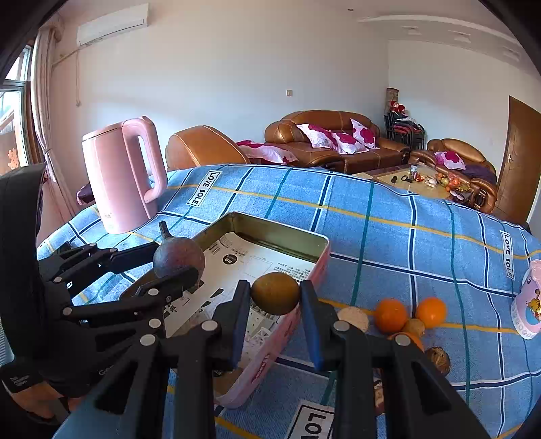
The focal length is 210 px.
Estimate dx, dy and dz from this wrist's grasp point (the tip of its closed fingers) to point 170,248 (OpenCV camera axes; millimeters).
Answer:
(-85, -24, 27)

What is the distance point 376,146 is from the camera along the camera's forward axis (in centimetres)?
258.8

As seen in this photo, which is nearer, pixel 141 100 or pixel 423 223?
pixel 423 223

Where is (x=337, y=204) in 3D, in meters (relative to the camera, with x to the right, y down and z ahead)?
(0.104, -0.046, 0.320)

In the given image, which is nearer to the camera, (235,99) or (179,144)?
(179,144)

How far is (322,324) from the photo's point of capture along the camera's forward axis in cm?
7.9

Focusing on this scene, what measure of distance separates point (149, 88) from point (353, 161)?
2.299m

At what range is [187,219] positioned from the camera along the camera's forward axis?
357 mm

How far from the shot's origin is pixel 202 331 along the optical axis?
2.86 inches

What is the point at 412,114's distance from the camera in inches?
110.74

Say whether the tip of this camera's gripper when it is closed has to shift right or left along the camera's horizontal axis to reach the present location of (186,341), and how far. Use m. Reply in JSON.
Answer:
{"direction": "left", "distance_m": 0.033}

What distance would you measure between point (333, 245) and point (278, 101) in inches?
101.39

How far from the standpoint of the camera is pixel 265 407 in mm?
124

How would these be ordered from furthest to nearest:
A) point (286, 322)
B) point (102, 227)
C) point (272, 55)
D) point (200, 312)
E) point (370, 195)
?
point (272, 55) → point (102, 227) → point (370, 195) → point (200, 312) → point (286, 322)

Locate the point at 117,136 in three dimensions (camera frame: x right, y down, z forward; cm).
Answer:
(-27.7, -17.1, 26.2)

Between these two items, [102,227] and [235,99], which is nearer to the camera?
[102,227]

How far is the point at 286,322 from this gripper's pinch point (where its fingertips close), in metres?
0.044

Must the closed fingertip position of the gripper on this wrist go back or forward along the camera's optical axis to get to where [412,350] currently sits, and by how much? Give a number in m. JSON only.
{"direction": "back", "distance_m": 0.074}

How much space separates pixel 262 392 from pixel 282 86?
2.831 meters

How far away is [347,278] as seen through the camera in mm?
240

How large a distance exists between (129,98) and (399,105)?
4097 millimetres

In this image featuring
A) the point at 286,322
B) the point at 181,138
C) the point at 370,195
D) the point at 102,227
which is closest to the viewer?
the point at 286,322

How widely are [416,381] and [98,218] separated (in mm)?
581

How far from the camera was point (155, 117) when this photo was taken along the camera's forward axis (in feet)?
5.409

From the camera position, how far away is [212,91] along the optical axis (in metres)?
1.809

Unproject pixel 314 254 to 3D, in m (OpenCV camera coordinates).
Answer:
(0.052, 0.027, 0.255)

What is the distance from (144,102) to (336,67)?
2703 mm
